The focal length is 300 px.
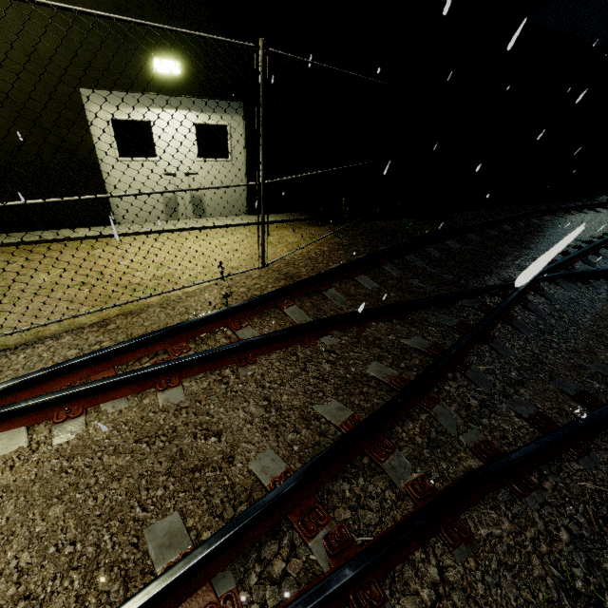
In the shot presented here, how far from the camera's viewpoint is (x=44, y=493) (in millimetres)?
2070

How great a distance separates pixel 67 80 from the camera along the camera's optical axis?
5.28 meters

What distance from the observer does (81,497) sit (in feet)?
6.77

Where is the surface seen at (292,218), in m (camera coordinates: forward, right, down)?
(8.00, -0.31, -2.24)

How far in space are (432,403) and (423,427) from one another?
266mm

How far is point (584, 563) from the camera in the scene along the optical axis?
1.98 meters

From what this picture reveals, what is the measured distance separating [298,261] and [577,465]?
4377 millimetres

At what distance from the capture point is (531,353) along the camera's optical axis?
3.70m

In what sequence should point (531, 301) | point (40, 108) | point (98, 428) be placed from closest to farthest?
1. point (98, 428)
2. point (531, 301)
3. point (40, 108)

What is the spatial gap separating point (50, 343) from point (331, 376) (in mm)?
3160

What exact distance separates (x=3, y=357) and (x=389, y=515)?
4027 millimetres

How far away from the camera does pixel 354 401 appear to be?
286cm

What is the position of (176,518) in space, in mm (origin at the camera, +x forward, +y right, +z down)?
(1989, -836, 1402)

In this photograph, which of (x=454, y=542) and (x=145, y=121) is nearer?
(x=454, y=542)

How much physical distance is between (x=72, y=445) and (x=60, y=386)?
0.67m

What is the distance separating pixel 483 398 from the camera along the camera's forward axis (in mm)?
3025

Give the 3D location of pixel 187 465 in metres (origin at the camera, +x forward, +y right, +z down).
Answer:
(2.29, -0.88, 1.21)

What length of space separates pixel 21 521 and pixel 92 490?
384 millimetres

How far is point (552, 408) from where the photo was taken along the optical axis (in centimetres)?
301

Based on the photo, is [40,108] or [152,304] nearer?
[152,304]

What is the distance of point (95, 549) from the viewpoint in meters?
1.83

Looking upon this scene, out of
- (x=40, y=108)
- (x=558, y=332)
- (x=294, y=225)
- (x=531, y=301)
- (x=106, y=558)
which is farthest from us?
(x=294, y=225)

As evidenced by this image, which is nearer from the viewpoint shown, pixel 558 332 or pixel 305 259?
pixel 558 332
